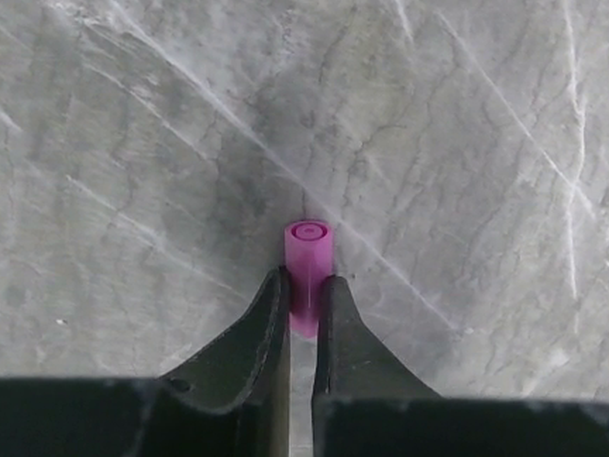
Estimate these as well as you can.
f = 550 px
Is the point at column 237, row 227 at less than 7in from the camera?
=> yes
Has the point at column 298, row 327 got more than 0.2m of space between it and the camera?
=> no
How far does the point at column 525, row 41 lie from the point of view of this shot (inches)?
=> 5.0in
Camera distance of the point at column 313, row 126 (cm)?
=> 13.2cm
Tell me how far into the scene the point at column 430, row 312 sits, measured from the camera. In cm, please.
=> 16.7cm
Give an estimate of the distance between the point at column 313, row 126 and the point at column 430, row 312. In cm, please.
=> 7.1cm
